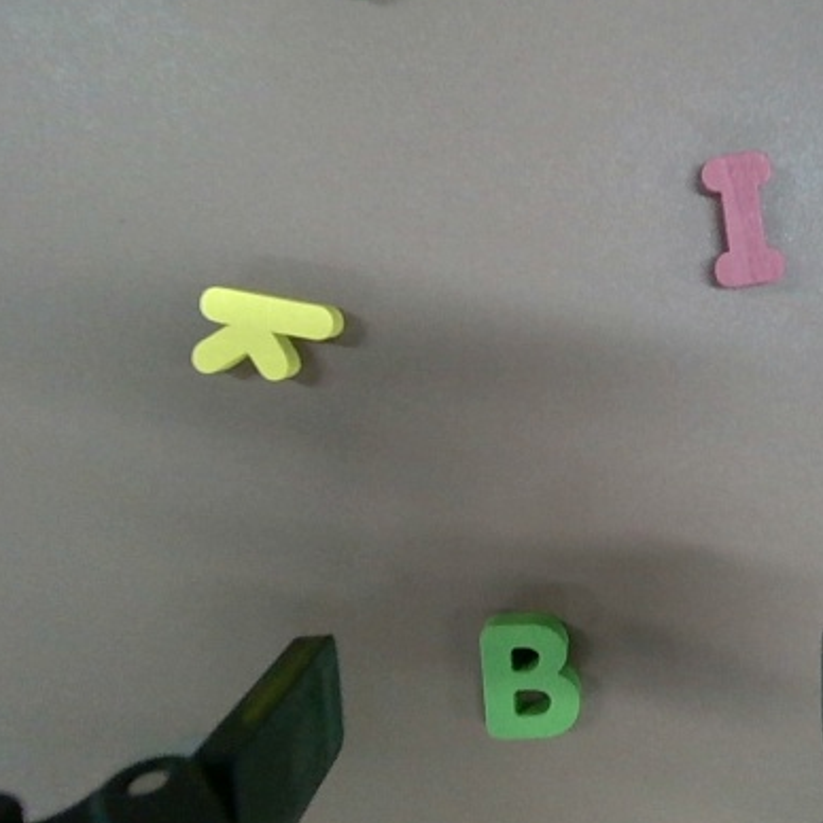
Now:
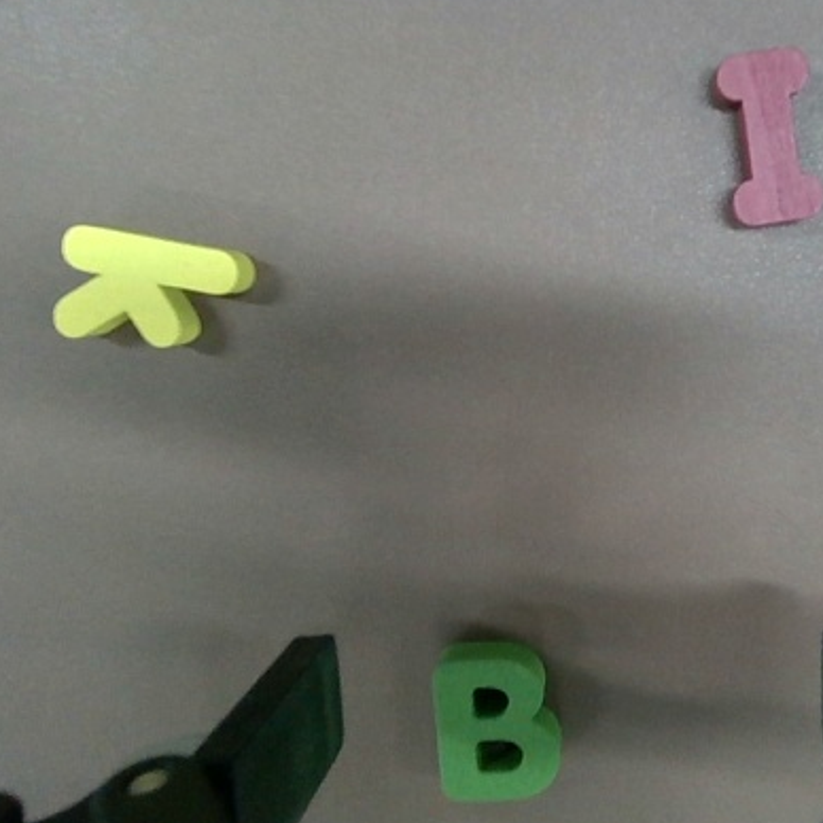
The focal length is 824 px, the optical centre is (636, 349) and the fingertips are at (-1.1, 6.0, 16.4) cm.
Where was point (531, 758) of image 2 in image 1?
[557, 704]
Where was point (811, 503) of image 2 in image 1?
[778, 503]
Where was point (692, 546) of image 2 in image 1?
[685, 536]
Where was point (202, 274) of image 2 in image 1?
[305, 324]
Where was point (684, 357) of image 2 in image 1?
[678, 387]
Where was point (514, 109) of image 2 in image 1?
[545, 196]
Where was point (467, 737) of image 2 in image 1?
[507, 686]
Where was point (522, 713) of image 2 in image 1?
[550, 668]
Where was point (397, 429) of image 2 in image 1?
[452, 444]
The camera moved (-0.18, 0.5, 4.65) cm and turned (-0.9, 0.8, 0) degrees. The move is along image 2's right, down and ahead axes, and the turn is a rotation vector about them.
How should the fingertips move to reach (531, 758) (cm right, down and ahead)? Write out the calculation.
Same point in image 1: (557, 704)
Lens distortion: small
Corrected for the turn = (557, 704) rotated by (0.9, -0.8, 0) degrees = (546, 689)
Disparity in y = 689 - 758 = -69 px
Pixels from centre = 689 - 349 = 340 px
Depth = (focal length · move down - pixels from centre · move ahead) / disparity = (824 · 0.5 - 340 · 4.65) / (-69) = (412 - 1581) / (-69) = -1169 / (-69) = 16.9 cm
Right of the camera = (x - centre x) · depth / focal length = (531 - 636) · 16.9 / 824 = -2.2 cm
Down from the camera = (y - centre y) · depth / focal length = (758 - 349) · 16.9 / 824 = 8.4 cm
Offset = (right, down, depth) - fingertips = (-2.2, 8.4, 16.9) - (-1.1, 6.0, 16.4) = (-1.1, 2.4, 0.5) cm
If I closed now, would that point be between the fingertips? no
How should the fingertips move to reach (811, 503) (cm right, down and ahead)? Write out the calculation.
Same point in image 1: (778, 503)
Lens distortion: small
Corrected for the turn = (778, 503) rotated by (0.9, -0.8, 0) degrees = (766, 489)
Disparity in x = 766 - 811 = -45 px
Pixels from centre = 766 - 636 = 130 px
Depth = (focal length · move right - pixels from centre · move ahead) / disparity = (824 · (-0.18) - 130 · 4.65) / (-45) = (-148.32 - 604.5) / (-45) = -752.82 / (-45) = 16.7 cm
Right of the camera = (x - centre x) · depth / focal length = (811 - 636) · 16.7 / 824 = 3.5 cm
Down from the camera = (y - centre y) · depth / focal length = (503 - 349) · 16.7 / 824 = 3.1 cm
Offset = (right, down, depth) - fingertips = (3.5, 3.1, 16.7) - (-1.1, 6.0, 16.4) = (4.6, -2.9, 0.3) cm
If I closed now, would that point be between the fingertips? no
